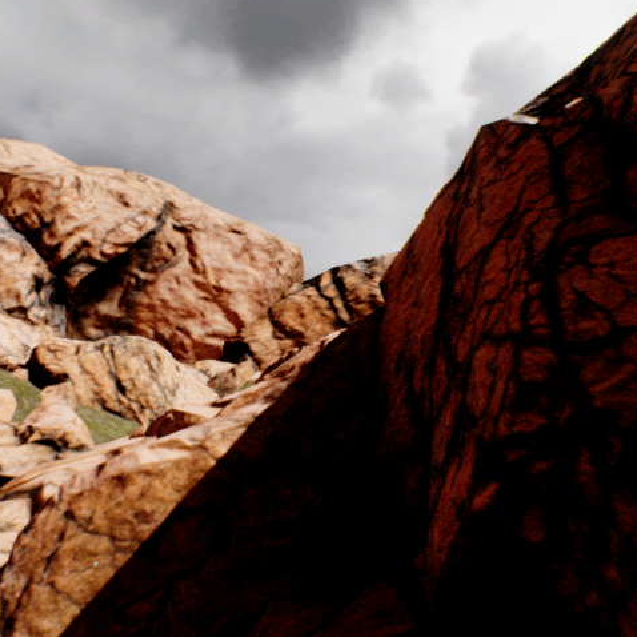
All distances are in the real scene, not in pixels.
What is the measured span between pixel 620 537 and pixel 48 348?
95.3ft

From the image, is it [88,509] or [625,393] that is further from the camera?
[88,509]

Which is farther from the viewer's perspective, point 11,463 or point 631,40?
point 11,463

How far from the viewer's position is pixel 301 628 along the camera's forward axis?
25.1 feet

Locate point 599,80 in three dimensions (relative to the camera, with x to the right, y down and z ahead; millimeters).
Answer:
(6055, -5180, 9359)

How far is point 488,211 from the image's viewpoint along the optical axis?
29.9 ft

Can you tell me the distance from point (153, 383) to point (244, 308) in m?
15.3

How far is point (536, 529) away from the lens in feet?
19.0

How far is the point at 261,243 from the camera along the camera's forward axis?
4396 cm

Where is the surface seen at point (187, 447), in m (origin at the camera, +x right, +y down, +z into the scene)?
(-3.57, 3.45, 11.55)

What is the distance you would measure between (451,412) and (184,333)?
3422 centimetres

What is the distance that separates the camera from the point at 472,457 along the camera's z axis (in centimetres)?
649

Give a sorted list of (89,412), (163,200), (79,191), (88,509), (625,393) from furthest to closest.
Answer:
(163,200) → (79,191) → (89,412) → (88,509) → (625,393)

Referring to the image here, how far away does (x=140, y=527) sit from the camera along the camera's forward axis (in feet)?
33.6

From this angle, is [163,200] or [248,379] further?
[163,200]

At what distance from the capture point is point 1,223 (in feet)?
104

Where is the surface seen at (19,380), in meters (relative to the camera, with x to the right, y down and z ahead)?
(-17.53, 3.60, 24.10)

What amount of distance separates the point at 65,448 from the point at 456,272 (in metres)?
18.1

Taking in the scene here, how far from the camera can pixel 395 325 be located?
1280 centimetres

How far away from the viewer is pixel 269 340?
38863mm

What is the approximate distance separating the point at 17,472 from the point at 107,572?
10196 millimetres

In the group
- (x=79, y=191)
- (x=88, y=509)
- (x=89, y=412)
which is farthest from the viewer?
(x=79, y=191)

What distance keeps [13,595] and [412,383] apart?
10140 mm
